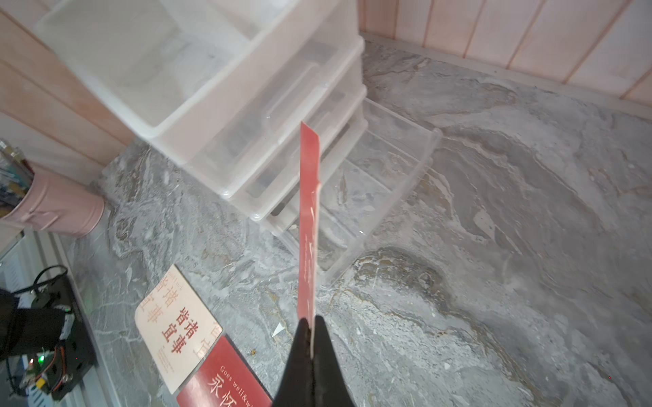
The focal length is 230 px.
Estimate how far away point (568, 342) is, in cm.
22.9
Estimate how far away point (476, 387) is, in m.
0.234
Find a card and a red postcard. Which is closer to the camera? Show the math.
Card: pixel (180, 329), depth ≈ 34.0 cm
Red postcard: pixel (222, 385), depth ≈ 29.6 cm
Comparison: 29.6 < 34.0
Closer to the camera: red postcard
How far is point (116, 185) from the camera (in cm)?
50.9
